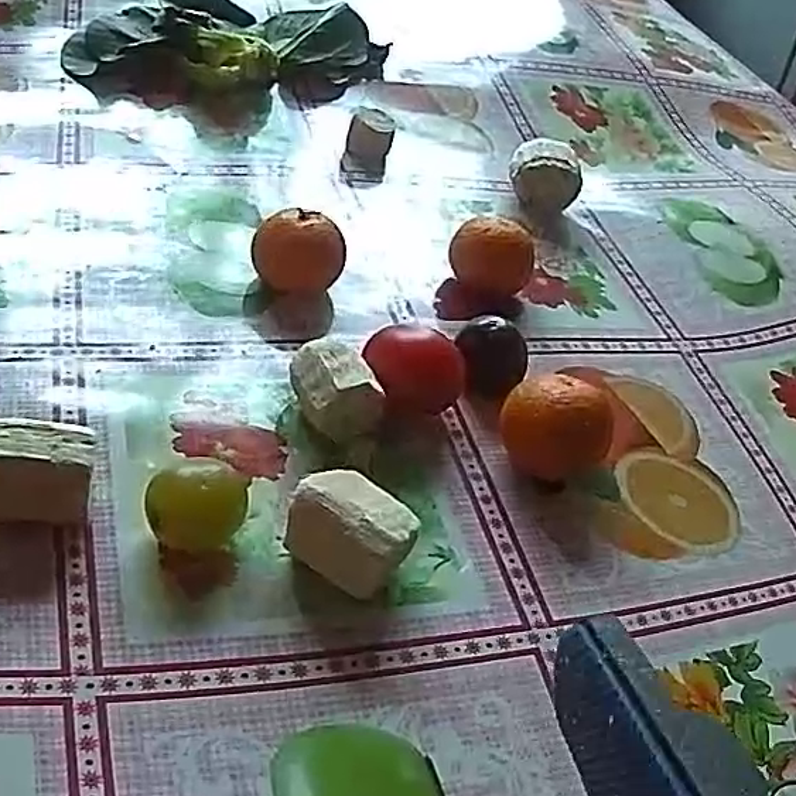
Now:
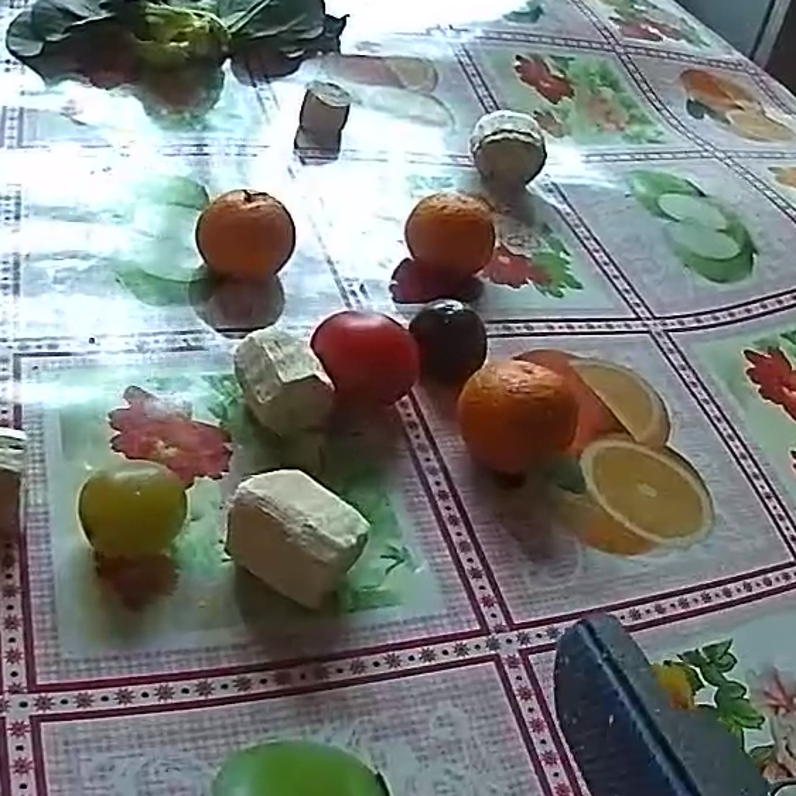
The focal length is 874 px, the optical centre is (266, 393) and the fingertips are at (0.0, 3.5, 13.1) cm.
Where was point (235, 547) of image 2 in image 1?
[293, 542]
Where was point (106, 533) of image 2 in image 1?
[171, 526]
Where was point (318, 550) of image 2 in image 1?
[375, 544]
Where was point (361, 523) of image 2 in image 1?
[413, 520]
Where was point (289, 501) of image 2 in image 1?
[347, 497]
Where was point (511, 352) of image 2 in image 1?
[549, 368]
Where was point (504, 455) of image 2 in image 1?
[544, 463]
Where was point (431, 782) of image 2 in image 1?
[477, 765]
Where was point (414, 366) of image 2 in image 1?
[460, 379]
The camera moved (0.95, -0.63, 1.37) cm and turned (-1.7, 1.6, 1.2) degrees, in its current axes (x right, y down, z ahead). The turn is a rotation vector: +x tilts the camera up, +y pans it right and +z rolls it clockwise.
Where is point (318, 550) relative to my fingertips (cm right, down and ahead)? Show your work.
In image 1: (375, 544)
Lens distortion: small
Corrected for the turn = (375, 544) rotated by (1.7, -1.6, -1.2) degrees = (353, 515)
Parallax in x = 353 − 318 = 35 px
Pixels from centre = 353 − 266 = 87 px
Depth = (focal length × move right − pixels from centre × move ahead) ÷ parallax = (874 × 0.95 − 87 × 1.37) ÷ 35 = (830.3 − 119.19) ÷ 35 = 711.11 ÷ 35 = 20.3 cm
Right of the camera = (x − centre x) × depth ÷ focal length = (318 − 266) × 20.3 ÷ 874 = 1.2 cm
Down from the camera = (y − centre y) × depth ÷ focal length = (550 − 393) × 20.3 ÷ 874 = 3.6 cm
Offset = (right, down, depth) − fingertips = (1.2, 3.6, 20.3) − (0.0, 3.5, 13.1) = (1.2, 0.1, 7.2) cm
Would the fingertips close on that exact spot? no
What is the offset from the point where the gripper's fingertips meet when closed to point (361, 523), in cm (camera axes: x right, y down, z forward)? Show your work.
In image 1: (413, 520)
Lens distortion: small
Corrected for the turn = (413, 520) rotated by (1.7, -1.6, -1.2) degrees = (390, 490)
Parallax in y = 490 − 523 = -33 px
Pixels from centre = 490 − 393 = 97 px
Depth = (focal length × move down − pixels from centre × move ahead) ÷ parallax = (874 × (-0.63) − 97 × 1.37) ÷ (-33) = (-550.62 − 132.89) ÷ (-33) = -683.51 ÷ (-33) = 20.7 cm
Right of the camera = (x − centre x) × depth ÷ focal length = (361 − 266) × 20.7 ÷ 874 = 2.2 cm
Down from the camera = (y − centre y) × depth ÷ focal length = (523 − 393) × 20.7 ÷ 874 = 3.1 cm
Offset = (right, down, depth) − fingertips = (2.2, 3.1, 20.7) − (0.0, 3.5, 13.1) = (2.2, -0.4, 7.6) cm
Would the fingertips close on that exact spot? no
